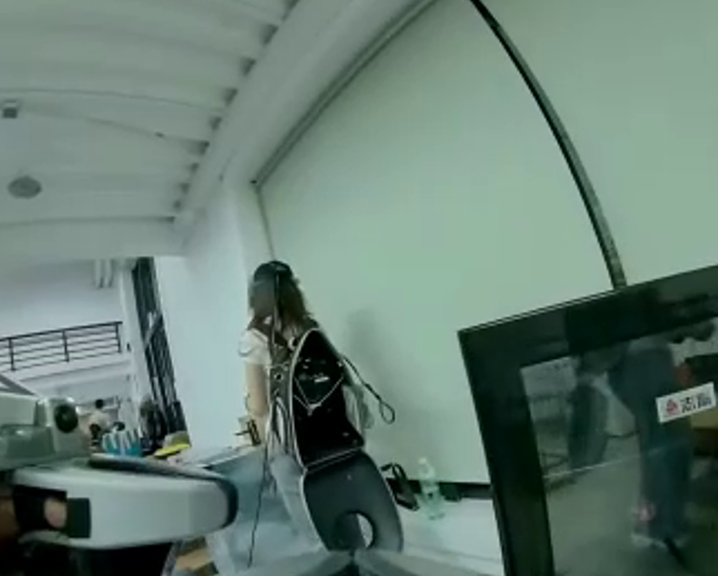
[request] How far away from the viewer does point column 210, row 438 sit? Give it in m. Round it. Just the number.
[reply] 2.84
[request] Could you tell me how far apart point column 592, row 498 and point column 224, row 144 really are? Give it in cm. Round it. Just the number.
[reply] 255
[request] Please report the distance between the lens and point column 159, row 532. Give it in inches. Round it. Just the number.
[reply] 4
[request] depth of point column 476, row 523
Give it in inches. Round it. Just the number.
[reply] 41
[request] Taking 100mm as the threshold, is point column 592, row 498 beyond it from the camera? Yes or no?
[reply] Yes.
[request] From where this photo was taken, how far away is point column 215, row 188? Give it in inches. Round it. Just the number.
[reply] 96
